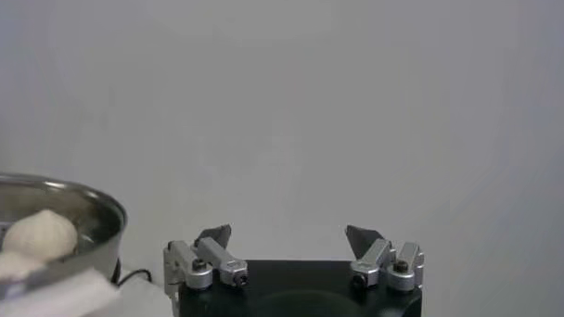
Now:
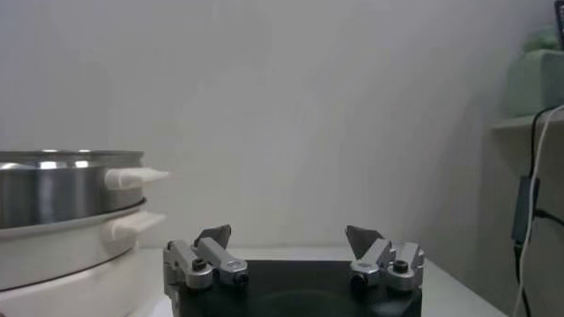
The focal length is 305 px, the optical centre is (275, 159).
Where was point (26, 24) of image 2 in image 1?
[102, 13]
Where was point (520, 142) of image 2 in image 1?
out of view
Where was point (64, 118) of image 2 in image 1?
[116, 120]
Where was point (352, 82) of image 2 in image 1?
[482, 161]
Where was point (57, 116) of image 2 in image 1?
[110, 116]
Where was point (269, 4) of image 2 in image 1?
[376, 16]
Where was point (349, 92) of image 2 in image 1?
[473, 174]
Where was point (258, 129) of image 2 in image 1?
[317, 191]
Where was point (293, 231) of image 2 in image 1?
out of view
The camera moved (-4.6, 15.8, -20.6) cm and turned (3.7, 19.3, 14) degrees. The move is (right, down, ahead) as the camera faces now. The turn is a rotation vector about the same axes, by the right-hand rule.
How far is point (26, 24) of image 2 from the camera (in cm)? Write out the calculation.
In image 1: (102, 13)
Lens distortion: small
Corrected for the turn = (102, 13) rotated by (-3.7, -19.3, -14) degrees = (-108, 66)
Parallax in x = -108 − 26 = -134 px
Pixels from centre = -108 − 275 = -383 px
Depth = (focal length × move right − pixels from centre × move ahead) / parallax = (305 × (-4.6) − (-383) × (-20.6)) / (-134) = (-1403 − 7889.8) / (-134) = -9292.8 / (-134) = 69.3 cm
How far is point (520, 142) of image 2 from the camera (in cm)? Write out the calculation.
In image 1: out of view, so can't triangulate
Depth ≈ 72.1 cm
